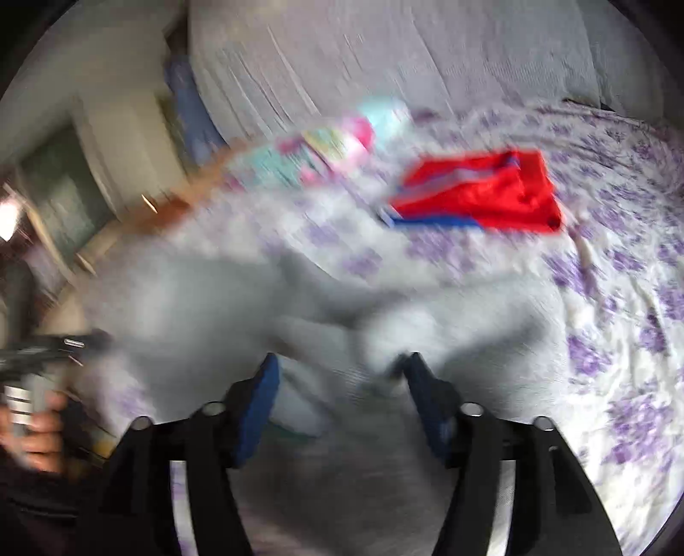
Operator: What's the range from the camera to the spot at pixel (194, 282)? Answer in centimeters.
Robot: 27.2 centimeters
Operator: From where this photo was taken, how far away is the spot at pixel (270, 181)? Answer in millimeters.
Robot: 582 millimeters
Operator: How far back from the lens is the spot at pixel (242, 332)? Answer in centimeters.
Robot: 22.5 centimeters
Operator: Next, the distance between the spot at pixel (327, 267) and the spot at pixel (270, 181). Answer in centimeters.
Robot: 40.5 centimeters
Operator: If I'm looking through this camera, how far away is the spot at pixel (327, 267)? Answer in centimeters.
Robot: 29.7 centimeters
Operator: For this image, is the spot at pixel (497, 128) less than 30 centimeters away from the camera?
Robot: no
